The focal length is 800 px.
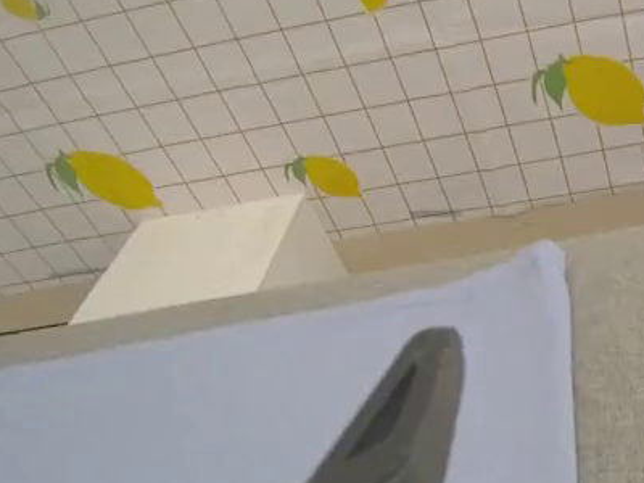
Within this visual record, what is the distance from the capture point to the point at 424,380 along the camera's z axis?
9.7 cm

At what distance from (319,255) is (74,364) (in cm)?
56.2

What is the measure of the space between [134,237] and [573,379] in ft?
2.77

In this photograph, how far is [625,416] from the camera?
0.28m

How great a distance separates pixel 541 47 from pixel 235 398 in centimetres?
57.4

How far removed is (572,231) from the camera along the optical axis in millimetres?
936

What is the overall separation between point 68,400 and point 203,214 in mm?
639

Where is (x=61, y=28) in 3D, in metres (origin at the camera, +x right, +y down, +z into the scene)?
(-0.257, -0.221, 0.960)

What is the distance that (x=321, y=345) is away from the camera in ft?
1.29

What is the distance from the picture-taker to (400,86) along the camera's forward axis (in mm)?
889

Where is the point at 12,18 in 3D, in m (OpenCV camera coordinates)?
(-0.305, -0.229, 0.966)

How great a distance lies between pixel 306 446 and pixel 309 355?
60 millimetres

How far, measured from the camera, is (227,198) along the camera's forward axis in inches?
41.26

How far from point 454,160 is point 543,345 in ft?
2.02

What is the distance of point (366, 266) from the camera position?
1053 millimetres

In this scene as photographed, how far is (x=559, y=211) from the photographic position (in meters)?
0.93

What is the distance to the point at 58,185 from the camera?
1.10 meters

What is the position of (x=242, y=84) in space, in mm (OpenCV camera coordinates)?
(-79, -169, 942)
